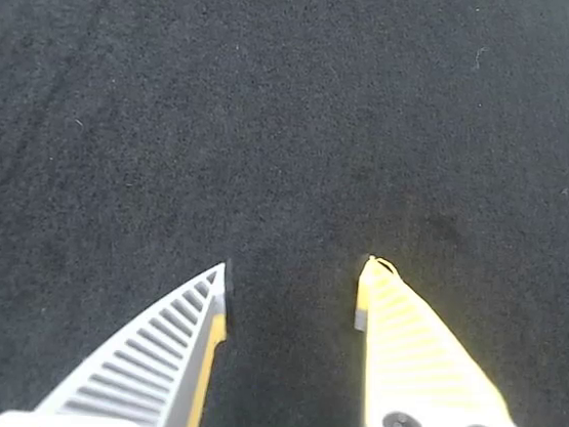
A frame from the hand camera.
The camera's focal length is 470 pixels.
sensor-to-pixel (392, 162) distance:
21 cm.
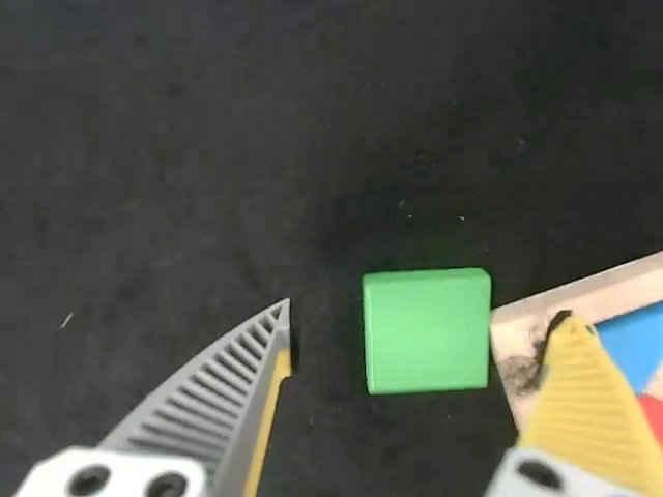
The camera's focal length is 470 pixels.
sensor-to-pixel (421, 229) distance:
13 cm.
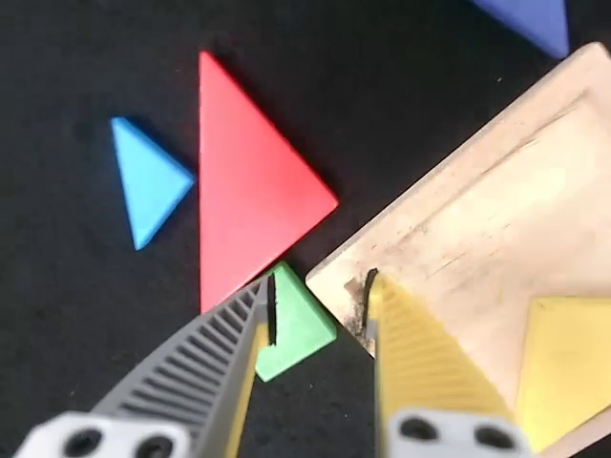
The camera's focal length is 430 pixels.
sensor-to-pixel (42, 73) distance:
15 cm.
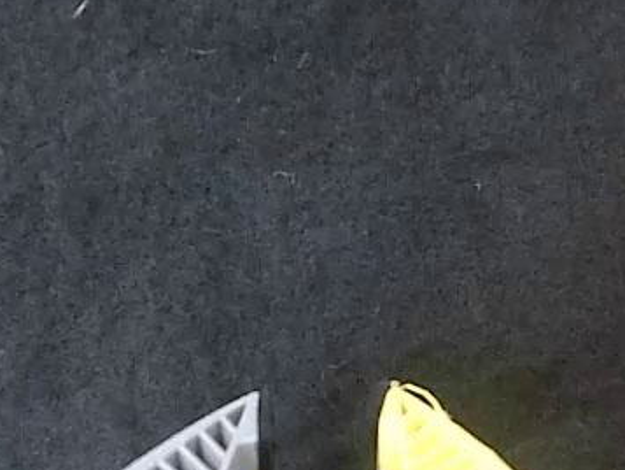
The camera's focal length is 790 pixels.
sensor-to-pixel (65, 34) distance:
15 cm.
